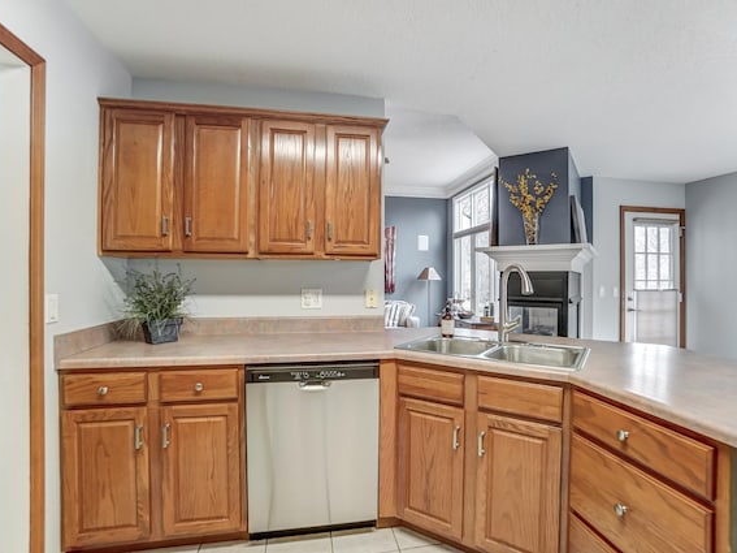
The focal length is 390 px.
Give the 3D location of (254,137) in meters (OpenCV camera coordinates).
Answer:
(-0.63, -0.77, 2.21)

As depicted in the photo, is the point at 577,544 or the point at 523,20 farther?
the point at 523,20

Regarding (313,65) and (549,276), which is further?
(549,276)

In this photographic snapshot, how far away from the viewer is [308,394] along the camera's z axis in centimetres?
187

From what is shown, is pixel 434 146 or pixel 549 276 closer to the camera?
pixel 549 276

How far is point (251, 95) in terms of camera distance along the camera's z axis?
2.47 m

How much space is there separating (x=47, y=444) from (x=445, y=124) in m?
3.39

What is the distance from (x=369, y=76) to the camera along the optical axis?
228cm

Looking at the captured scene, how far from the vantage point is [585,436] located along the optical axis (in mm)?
1444

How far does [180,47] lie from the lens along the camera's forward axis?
205 cm

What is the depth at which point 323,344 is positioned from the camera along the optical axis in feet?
6.94

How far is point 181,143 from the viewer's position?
2.15 metres

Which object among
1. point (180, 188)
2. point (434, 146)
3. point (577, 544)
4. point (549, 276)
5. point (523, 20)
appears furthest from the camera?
point (434, 146)

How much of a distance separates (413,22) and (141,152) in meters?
1.53

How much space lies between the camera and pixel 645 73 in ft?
7.05

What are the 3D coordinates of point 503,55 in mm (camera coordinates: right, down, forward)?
(708, -1153, 2022)

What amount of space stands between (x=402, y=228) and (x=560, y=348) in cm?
463

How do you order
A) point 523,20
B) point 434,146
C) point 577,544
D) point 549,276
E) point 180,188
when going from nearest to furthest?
point 577,544 → point 523,20 → point 180,188 → point 549,276 → point 434,146

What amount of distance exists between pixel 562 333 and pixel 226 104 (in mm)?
3068

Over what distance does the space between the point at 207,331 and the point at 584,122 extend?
302cm

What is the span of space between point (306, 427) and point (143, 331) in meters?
1.06

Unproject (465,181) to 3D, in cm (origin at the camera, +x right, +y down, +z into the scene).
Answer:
(141, -136, 559)

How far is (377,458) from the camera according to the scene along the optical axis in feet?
6.28
